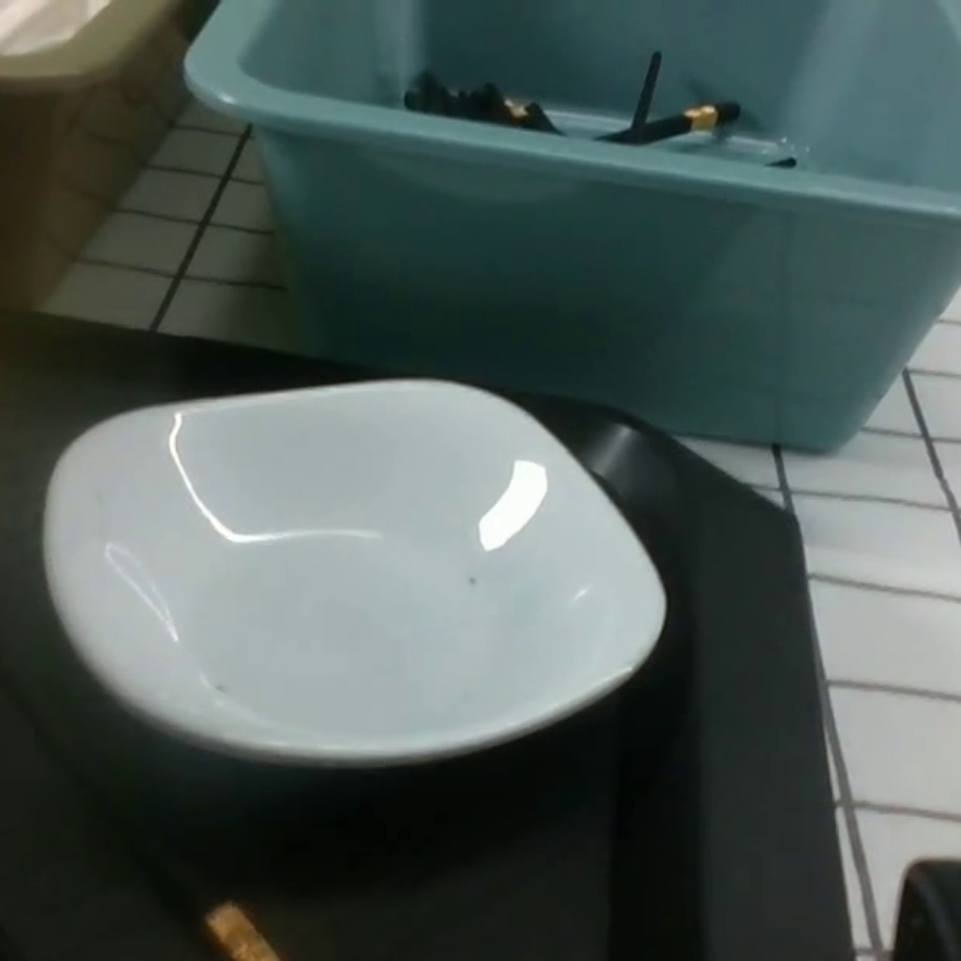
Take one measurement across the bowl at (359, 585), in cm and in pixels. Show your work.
Real size: about 12.6 cm
Edge pixels: (56, 609), (641, 544)
Size in the image = sqrt((641 - 56)^2 + (609 - 544)^2) = 589 px
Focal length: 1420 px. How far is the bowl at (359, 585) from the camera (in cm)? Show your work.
Distance from the camera = focal length * real size / size in the image = 1420 * 12.6 / 589 = 30.4 cm
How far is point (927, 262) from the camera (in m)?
0.35
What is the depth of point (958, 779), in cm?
31.5
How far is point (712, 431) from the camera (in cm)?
40.8
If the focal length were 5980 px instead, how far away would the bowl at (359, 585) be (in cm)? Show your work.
Distance from the camera = focal length * real size / size in the image = 5980 * 12.6 / 589 = 127.9 cm
